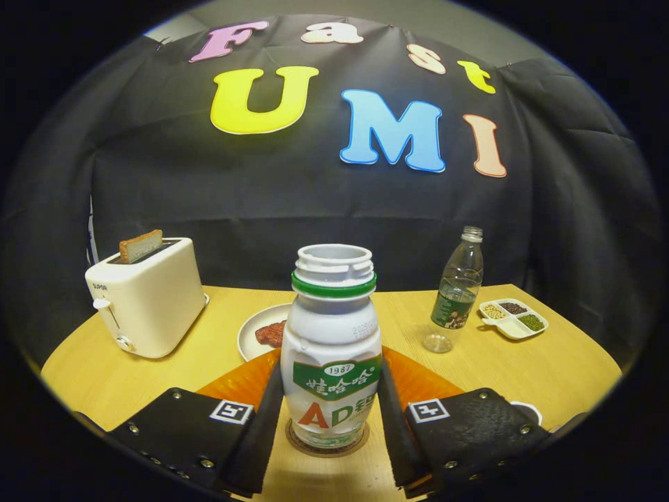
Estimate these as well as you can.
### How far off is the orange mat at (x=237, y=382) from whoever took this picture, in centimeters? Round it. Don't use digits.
nine centimetres

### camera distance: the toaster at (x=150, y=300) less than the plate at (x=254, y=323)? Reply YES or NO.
YES

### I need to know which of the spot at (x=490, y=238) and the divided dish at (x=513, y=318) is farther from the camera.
the spot at (x=490, y=238)

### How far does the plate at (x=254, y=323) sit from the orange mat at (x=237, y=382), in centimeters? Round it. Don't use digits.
twenty-nine centimetres

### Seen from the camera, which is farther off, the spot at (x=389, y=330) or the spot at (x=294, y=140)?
the spot at (x=294, y=140)

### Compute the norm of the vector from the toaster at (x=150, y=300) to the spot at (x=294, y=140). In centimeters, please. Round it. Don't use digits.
fifty-four centimetres

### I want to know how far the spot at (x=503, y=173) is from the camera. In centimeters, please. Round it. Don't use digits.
sixty-five centimetres

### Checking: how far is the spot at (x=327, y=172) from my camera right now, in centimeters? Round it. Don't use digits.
fifty-eight centimetres

